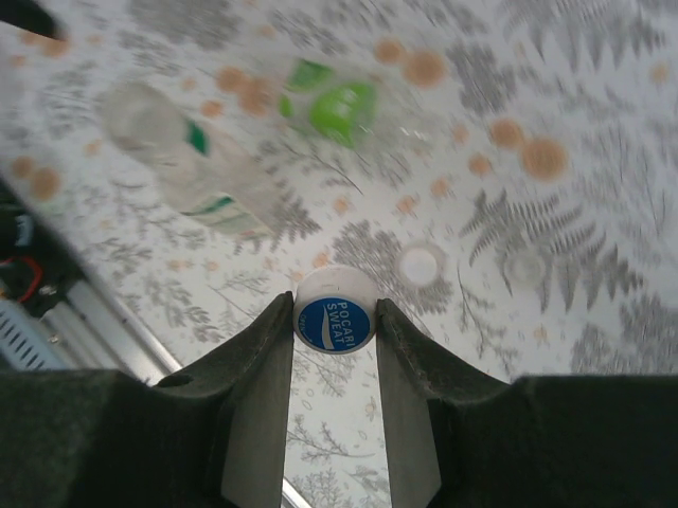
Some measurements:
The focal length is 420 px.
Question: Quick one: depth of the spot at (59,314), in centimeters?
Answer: 43.6 centimeters

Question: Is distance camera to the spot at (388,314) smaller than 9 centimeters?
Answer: no

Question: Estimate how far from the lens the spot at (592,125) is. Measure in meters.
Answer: 0.381 meters

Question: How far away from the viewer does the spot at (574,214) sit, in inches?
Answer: 14.5 inches

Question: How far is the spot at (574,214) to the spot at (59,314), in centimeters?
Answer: 52.0 centimeters

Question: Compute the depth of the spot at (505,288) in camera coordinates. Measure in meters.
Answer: 0.367 meters

